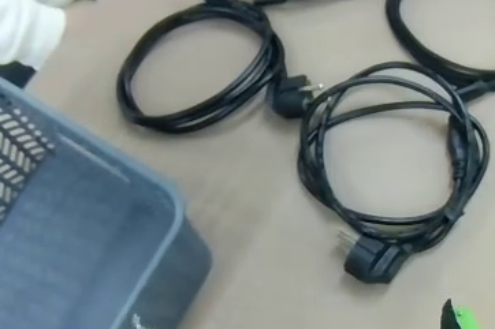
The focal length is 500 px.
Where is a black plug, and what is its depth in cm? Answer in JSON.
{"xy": [373, 260], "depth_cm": 36.2}
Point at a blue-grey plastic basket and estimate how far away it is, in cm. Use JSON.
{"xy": [30, 246], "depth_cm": 40.3}
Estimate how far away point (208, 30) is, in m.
0.47
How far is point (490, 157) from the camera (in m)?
0.40
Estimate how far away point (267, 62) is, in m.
0.43
